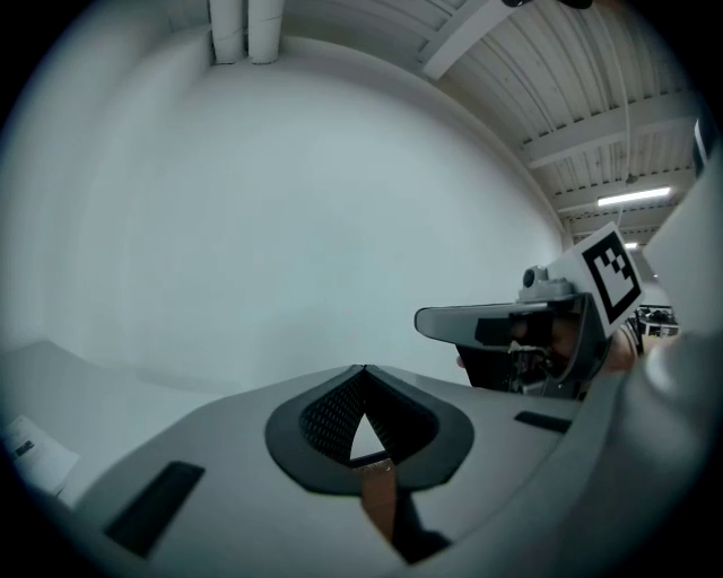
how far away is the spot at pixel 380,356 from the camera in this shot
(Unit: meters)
0.688 meters
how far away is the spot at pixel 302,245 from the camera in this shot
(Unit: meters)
0.616 meters
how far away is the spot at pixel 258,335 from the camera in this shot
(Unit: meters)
0.563 meters
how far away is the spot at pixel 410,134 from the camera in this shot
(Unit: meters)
0.762 meters
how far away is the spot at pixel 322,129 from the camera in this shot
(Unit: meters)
0.635 meters
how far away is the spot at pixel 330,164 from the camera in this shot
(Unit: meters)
0.647 meters
